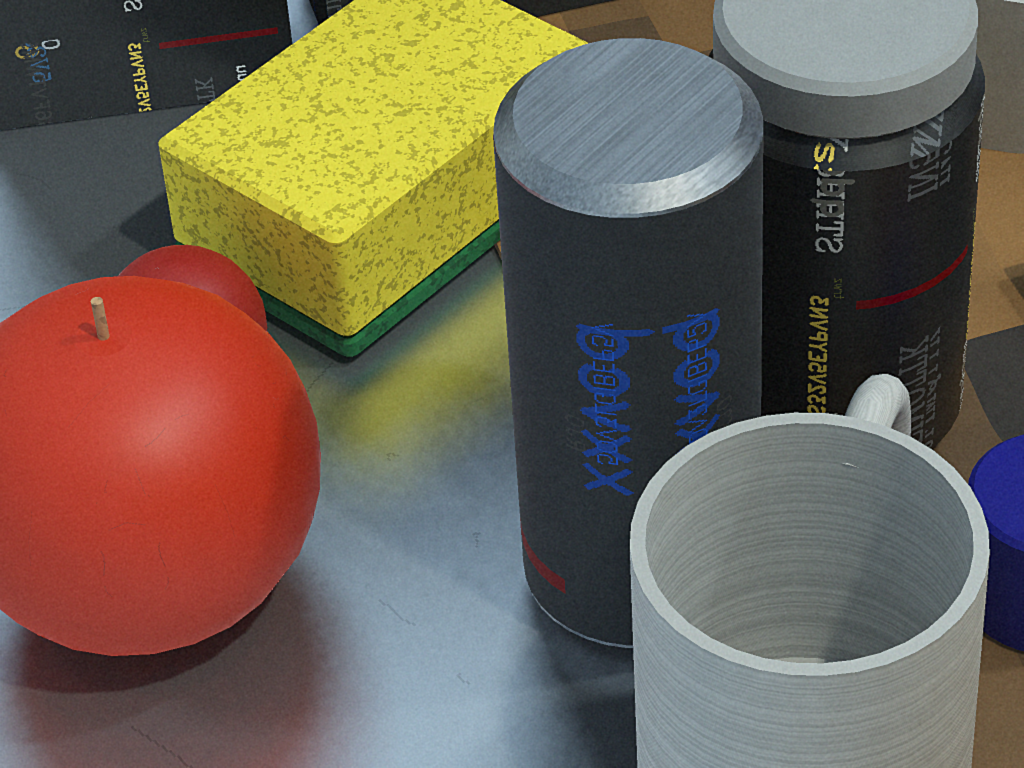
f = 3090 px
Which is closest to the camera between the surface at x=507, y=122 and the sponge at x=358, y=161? surface at x=507, y=122
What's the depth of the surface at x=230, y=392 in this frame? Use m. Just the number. 0.649
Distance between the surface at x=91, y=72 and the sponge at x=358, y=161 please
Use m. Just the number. 0.108
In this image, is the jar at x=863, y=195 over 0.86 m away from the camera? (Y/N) N
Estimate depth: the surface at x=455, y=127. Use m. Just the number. 0.749
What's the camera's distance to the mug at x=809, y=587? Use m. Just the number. 0.654
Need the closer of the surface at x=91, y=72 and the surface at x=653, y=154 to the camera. surface at x=653, y=154
